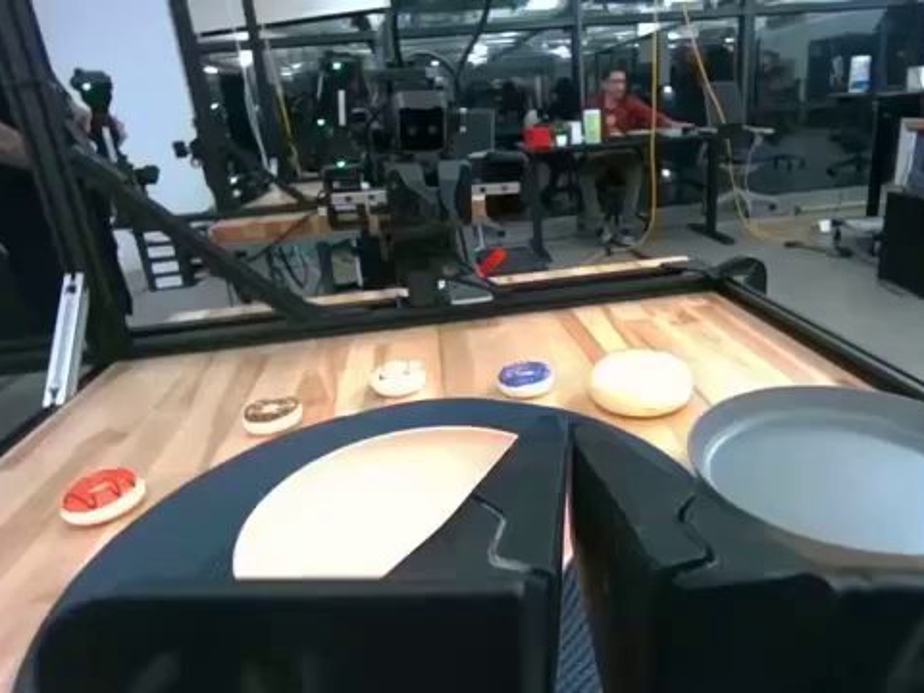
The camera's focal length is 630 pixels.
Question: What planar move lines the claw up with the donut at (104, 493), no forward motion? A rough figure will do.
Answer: left by 29 centimetres, down by 19 centimetres

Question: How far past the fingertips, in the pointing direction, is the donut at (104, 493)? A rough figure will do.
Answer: 26 centimetres

